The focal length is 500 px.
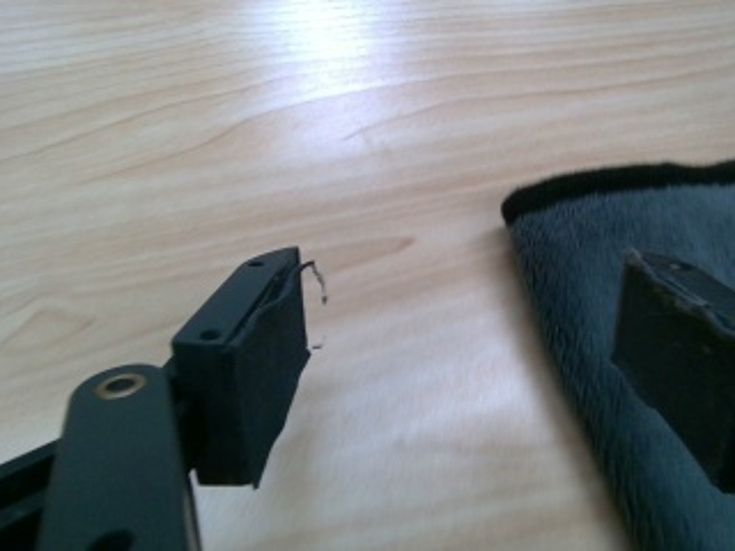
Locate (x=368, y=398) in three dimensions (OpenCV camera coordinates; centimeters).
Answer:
(0.1, 3.2, 13.2)

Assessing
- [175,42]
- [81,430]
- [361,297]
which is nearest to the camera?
[81,430]

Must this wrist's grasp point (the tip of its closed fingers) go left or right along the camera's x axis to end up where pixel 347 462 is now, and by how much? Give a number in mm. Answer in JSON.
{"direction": "left", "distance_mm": 24}

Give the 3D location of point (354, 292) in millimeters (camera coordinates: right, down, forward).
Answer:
(-3, 5, 148)

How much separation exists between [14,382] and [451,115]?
158 mm

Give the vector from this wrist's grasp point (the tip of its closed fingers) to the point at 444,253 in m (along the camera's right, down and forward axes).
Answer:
(0.005, -0.014, 0.044)

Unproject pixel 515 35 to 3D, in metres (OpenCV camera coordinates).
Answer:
(0.066, -0.107, 0.216)

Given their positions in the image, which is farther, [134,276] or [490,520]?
[134,276]

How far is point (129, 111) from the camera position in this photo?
17.9 centimetres

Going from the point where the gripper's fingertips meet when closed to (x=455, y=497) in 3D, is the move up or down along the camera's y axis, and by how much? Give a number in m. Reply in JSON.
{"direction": "down", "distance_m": 0.047}

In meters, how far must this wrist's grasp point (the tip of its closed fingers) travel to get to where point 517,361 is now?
0.04

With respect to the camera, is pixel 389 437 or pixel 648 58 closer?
pixel 389 437

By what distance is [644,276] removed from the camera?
0.284 feet

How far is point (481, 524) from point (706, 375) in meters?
0.07

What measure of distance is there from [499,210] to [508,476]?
3.37 inches

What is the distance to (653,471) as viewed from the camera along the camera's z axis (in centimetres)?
10.7

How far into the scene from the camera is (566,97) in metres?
0.20

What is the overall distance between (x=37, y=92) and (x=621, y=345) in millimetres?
200

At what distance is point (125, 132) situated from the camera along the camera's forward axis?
0.574 ft

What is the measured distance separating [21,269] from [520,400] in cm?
14.3

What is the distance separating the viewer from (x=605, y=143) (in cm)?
18.5

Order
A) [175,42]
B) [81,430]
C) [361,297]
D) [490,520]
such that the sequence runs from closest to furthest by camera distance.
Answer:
[81,430], [490,520], [361,297], [175,42]

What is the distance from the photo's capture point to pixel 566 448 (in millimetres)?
127

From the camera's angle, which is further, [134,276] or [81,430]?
[134,276]

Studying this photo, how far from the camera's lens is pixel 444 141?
181mm

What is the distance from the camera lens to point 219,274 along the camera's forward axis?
0.489 feet

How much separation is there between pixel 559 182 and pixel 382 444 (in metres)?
0.10
